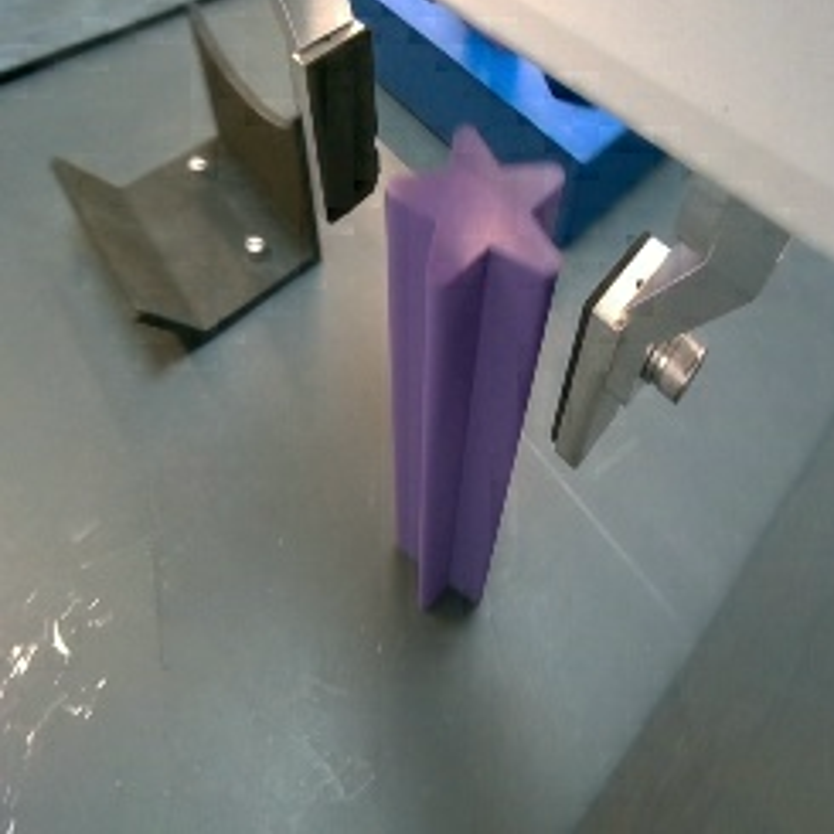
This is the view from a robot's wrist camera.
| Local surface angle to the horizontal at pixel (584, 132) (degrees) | 1° |
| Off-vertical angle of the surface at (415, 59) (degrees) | 1° |
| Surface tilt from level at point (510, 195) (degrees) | 3° |
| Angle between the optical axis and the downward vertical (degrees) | 34° |
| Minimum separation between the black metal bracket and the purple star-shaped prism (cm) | 14 cm |
